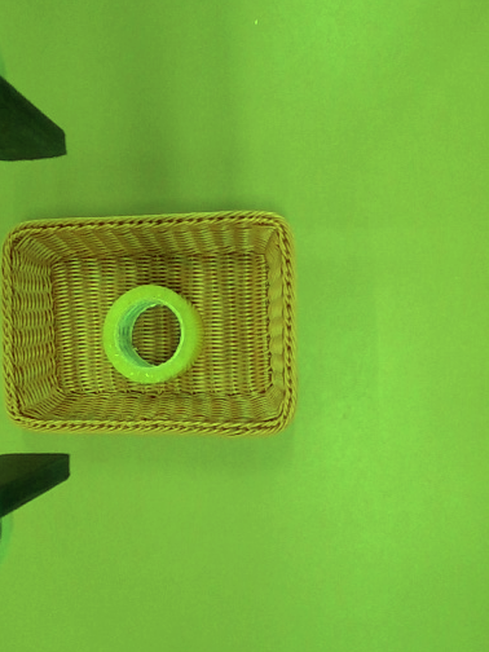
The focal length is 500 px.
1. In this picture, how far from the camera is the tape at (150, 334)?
61.7 cm.
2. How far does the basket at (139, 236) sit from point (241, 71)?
23.6 cm.
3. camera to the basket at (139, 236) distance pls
58.5 cm.
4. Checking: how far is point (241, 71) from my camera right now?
61.0 cm.
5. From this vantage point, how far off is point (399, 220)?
58.4 cm.
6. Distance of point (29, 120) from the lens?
12.6 cm.
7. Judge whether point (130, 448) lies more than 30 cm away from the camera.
Yes.
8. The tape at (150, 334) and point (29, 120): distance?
49.8 cm.
